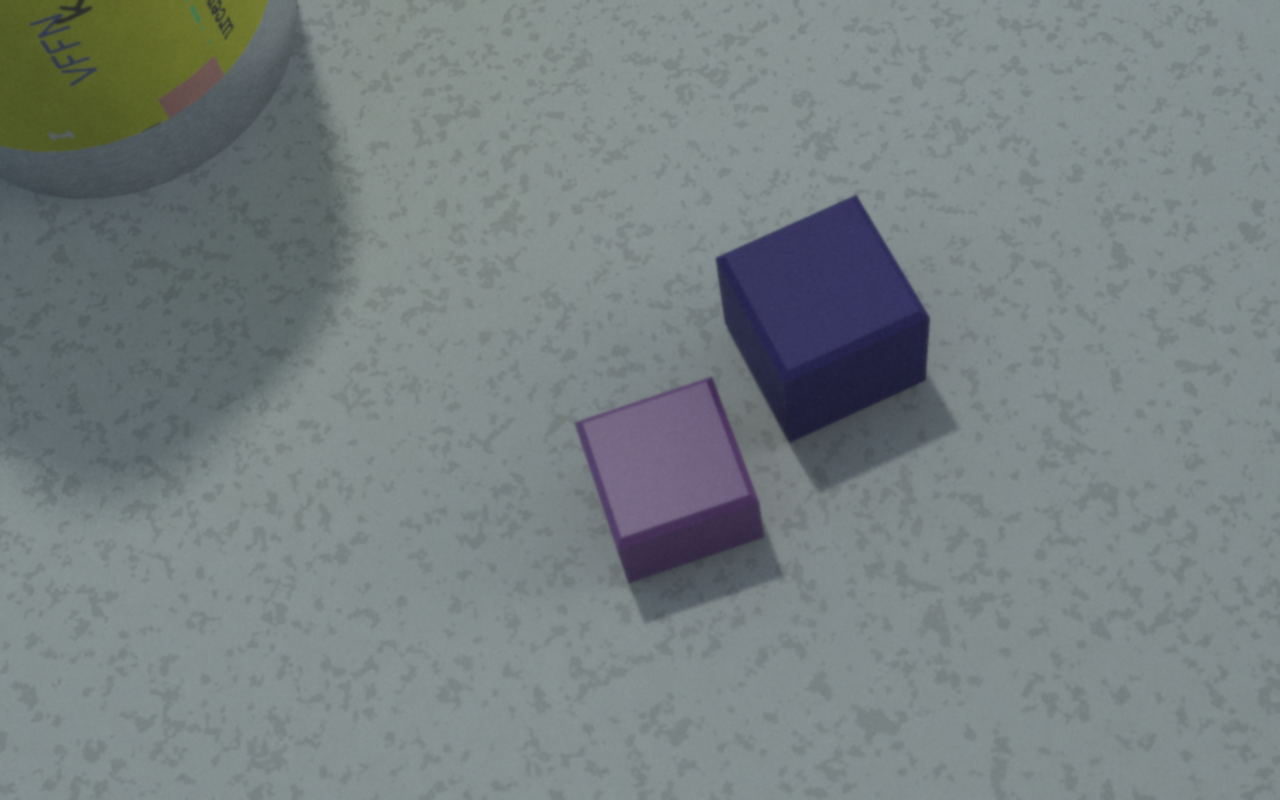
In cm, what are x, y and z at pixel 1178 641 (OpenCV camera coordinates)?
(7.7, 3.4, 26.8)

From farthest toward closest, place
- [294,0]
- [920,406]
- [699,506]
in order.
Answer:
1. [294,0]
2. [920,406]
3. [699,506]

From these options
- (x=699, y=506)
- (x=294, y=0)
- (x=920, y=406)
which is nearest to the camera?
(x=699, y=506)

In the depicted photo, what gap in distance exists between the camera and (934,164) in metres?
0.306

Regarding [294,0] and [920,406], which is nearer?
[920,406]

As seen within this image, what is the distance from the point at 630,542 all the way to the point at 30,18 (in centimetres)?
11.7

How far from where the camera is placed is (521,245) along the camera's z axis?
12.11 inches

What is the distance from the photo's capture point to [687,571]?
0.920 ft

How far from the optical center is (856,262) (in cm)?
27.3

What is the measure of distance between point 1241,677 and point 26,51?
0.200 m

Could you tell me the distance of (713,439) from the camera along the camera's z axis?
0.890ft

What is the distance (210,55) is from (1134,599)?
0.168 m

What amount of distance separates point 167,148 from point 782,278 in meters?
0.110

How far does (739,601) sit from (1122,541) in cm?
5.7

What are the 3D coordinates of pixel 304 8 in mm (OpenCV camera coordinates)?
(-60, -69, 333)

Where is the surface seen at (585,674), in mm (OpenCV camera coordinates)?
(-8, 40, 275)

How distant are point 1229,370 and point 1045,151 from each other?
0.047 meters

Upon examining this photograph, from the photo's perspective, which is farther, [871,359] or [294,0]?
[294,0]

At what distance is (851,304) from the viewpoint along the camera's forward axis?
270 millimetres

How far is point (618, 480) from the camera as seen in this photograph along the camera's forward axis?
10.63 inches

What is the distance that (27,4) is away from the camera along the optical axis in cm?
27.4

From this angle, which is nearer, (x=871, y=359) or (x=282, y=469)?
(x=871, y=359)

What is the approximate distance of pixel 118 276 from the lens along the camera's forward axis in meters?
0.314
